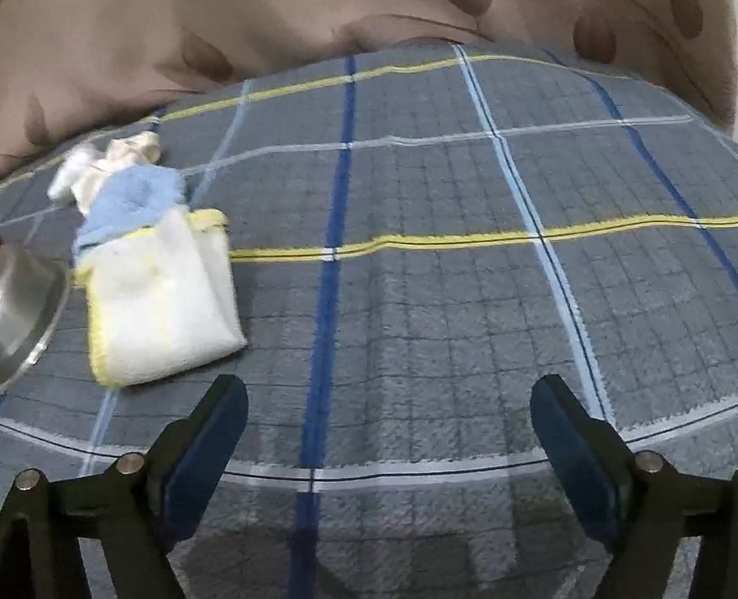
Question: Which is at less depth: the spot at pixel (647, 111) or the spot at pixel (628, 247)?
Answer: spot at pixel (628, 247)

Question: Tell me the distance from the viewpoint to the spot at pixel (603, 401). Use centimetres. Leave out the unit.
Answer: 12.7

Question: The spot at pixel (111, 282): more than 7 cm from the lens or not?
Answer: yes

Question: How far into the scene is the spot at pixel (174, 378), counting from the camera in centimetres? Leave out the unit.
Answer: 15.9

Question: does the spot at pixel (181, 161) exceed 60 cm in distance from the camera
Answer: no

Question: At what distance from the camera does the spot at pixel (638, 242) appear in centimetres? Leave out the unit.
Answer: 17.1

